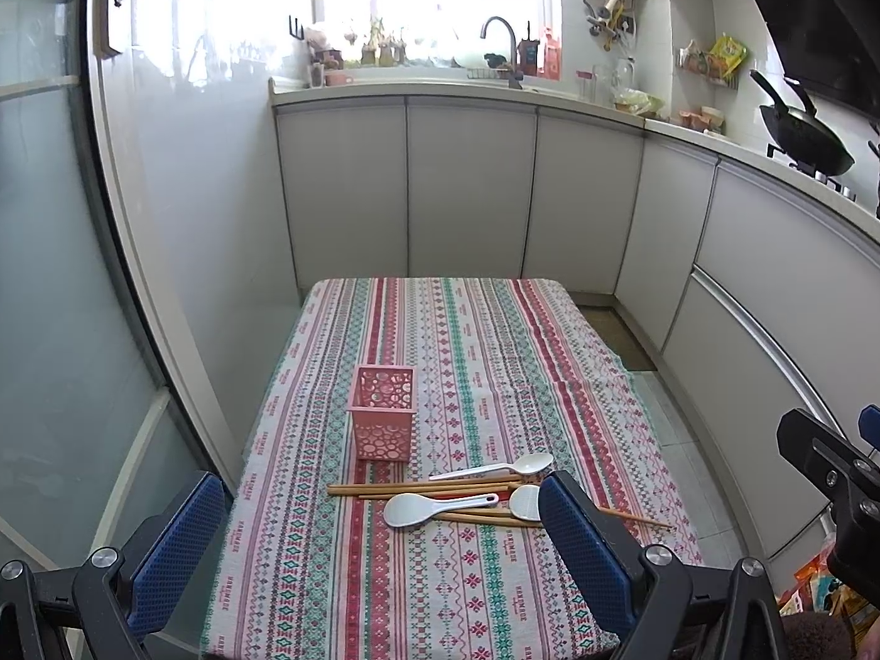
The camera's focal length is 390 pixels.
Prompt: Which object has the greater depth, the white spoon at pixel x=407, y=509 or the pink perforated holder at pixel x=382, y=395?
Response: the pink perforated holder

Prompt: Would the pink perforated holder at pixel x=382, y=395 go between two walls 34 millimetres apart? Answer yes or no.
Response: no

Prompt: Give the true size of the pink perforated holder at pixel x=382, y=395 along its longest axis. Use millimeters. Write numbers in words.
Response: one hundred twenty millimetres

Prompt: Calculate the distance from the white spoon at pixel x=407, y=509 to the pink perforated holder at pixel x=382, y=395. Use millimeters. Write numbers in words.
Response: one hundred fifty millimetres

